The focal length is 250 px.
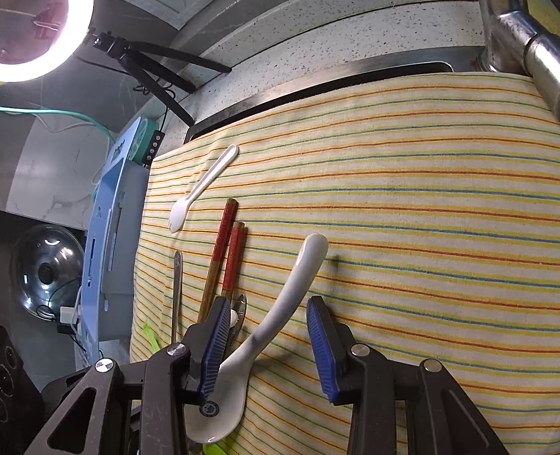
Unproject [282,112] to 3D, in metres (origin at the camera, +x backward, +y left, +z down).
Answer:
(-0.166, -0.003, -0.084)

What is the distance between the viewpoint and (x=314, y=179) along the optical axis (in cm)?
14.0

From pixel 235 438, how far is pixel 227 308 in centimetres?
11.8

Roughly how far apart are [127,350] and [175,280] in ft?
0.809

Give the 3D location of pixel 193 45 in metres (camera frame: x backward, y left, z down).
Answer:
(-0.278, 0.124, -0.273)

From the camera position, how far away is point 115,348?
1.166 feet

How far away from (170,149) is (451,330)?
0.424m

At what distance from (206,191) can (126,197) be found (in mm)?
152

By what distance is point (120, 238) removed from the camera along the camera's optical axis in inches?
10.59

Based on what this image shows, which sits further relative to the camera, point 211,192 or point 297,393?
point 211,192

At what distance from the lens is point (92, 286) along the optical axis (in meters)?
0.351

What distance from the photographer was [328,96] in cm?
14.4

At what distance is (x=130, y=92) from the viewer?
0.391 meters

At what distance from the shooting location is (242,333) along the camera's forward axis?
0.150 m

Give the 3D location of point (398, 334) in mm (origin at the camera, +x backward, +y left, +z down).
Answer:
(-92, -53, 46)

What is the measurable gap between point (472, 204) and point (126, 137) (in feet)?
1.333

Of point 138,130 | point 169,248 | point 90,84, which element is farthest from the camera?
point 90,84

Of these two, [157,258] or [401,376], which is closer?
[401,376]

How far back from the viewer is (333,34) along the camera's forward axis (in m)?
0.210

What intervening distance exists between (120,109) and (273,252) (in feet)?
1.852

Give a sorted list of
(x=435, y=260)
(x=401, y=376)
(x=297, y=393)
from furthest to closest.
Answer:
(x=297, y=393), (x=435, y=260), (x=401, y=376)

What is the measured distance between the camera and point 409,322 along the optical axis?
0.091m
